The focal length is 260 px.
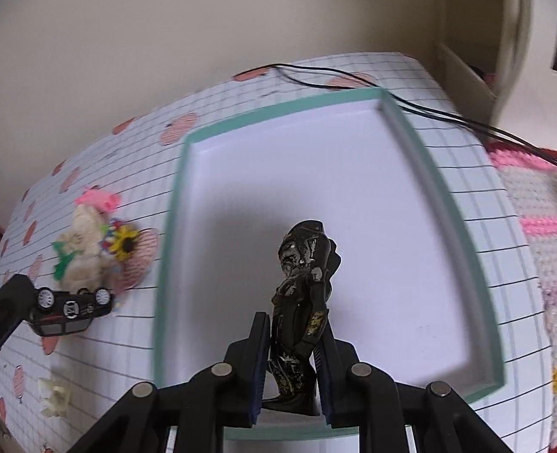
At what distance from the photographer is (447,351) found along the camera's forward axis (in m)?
0.135

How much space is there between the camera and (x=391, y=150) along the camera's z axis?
0.227m

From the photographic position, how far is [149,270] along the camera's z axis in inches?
9.01

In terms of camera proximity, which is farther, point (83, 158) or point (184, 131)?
point (83, 158)

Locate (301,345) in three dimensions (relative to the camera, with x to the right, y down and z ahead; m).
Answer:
(0.008, 0.044, 0.092)

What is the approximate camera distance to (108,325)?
0.212 m

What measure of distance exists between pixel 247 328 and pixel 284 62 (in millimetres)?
424

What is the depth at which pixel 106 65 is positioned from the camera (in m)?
0.328

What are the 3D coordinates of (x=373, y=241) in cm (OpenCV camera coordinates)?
(7.1, 1.1, 18.9)

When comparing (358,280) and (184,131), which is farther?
(184,131)

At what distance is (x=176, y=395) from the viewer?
66 millimetres

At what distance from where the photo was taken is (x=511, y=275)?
0.143 meters

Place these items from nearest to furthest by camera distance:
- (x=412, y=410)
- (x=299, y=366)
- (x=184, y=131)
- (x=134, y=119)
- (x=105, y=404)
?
(x=412, y=410)
(x=299, y=366)
(x=105, y=404)
(x=184, y=131)
(x=134, y=119)

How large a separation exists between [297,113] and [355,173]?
104 millimetres

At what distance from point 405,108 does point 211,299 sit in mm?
282

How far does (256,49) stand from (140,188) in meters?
0.310

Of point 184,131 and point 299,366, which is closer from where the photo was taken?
point 299,366

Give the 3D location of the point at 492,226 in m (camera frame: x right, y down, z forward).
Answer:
(0.178, -0.004, 0.167)

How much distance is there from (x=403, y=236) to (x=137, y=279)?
9.50 inches

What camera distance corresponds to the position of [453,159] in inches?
8.23

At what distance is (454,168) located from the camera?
0.666ft

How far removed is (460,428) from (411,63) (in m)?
0.425

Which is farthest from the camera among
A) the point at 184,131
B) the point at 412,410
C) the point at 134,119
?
the point at 134,119
